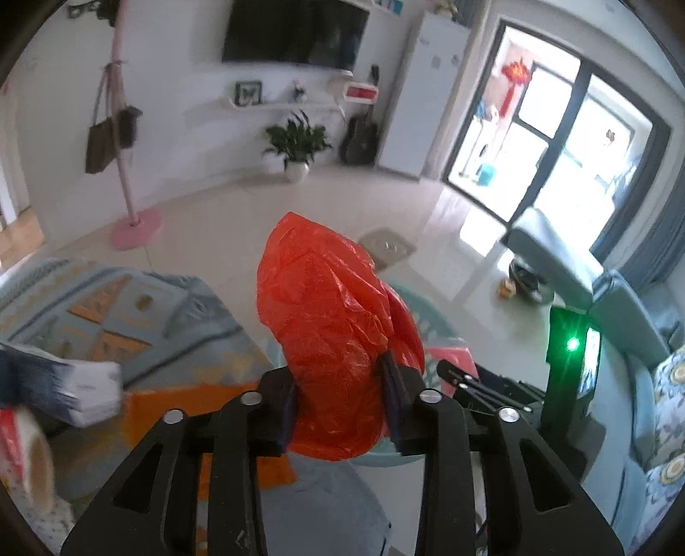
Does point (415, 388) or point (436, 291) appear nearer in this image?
point (415, 388)

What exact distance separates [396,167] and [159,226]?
6.947ft

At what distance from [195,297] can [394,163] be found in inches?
99.43

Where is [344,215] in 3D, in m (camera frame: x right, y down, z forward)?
(0.014, -0.442, 1.687)

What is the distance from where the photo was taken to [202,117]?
3.967ft

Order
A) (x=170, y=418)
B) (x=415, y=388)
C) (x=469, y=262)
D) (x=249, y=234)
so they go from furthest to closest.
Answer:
1. (x=249, y=234)
2. (x=469, y=262)
3. (x=415, y=388)
4. (x=170, y=418)

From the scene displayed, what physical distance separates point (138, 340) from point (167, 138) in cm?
161.5

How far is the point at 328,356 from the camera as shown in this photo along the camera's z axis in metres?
0.096

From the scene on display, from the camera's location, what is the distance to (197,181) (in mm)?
1493

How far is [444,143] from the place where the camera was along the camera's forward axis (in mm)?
2328

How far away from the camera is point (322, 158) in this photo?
212.9 cm

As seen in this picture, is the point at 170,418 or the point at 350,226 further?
the point at 350,226

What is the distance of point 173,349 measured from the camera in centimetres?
15.8

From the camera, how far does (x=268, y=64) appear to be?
122.0 cm

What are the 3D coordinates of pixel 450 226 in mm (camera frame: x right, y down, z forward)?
(872, -456, 1971)

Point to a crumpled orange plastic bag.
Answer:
(330, 338)

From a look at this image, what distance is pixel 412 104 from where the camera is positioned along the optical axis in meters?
1.898

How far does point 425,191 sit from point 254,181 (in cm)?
155.9
